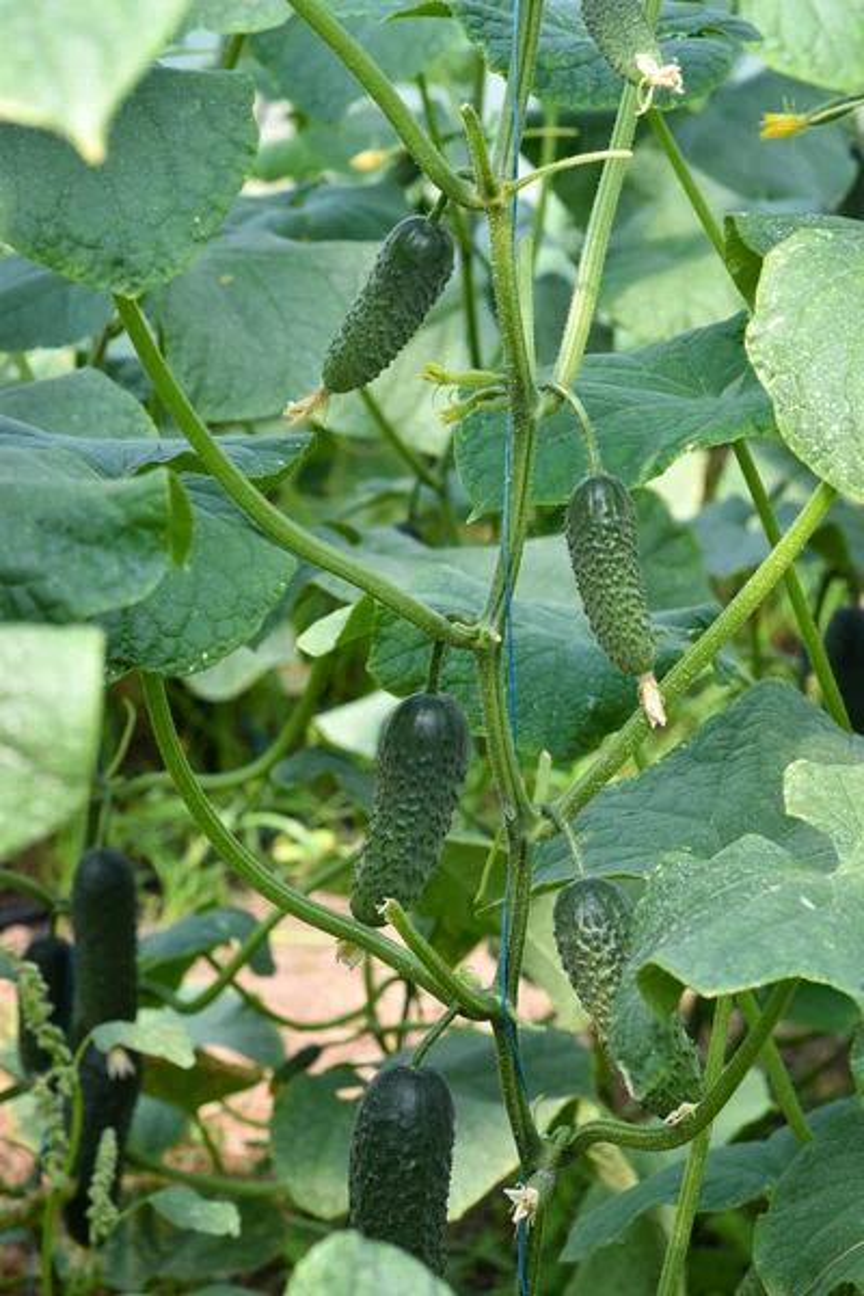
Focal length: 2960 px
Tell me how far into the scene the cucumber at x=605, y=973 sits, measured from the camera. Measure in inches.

44.7in

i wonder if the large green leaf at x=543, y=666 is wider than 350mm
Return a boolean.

False

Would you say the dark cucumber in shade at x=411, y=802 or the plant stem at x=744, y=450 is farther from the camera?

The plant stem

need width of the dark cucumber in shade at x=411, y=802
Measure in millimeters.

32mm

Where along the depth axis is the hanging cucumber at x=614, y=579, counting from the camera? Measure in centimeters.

115.9cm

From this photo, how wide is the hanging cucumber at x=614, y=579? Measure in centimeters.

2.4cm

